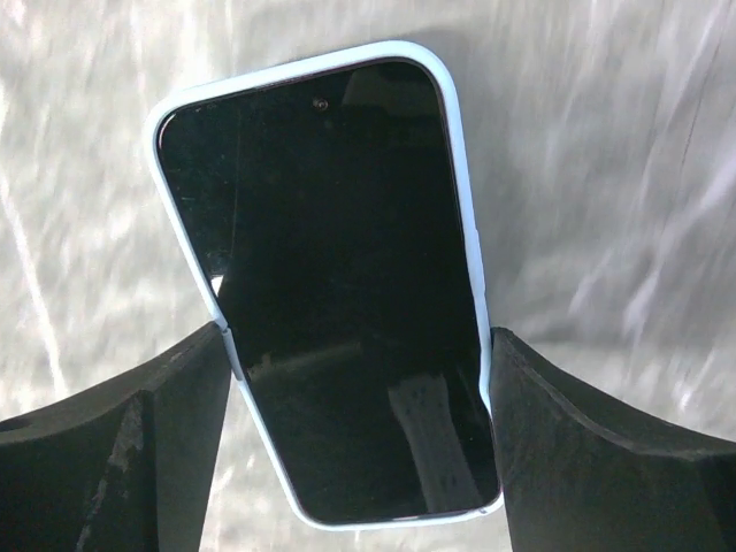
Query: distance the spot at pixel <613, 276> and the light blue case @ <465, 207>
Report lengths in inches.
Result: Around 2.0 in, point to point.
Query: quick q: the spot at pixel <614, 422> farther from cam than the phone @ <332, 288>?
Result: no
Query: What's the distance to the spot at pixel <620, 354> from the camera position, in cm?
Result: The depth is 14.6 cm.
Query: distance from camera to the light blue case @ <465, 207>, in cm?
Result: Close to 12.1 cm.
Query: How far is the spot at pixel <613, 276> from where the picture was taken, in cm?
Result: 13.6 cm from the camera.
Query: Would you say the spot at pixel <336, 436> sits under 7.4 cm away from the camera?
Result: no
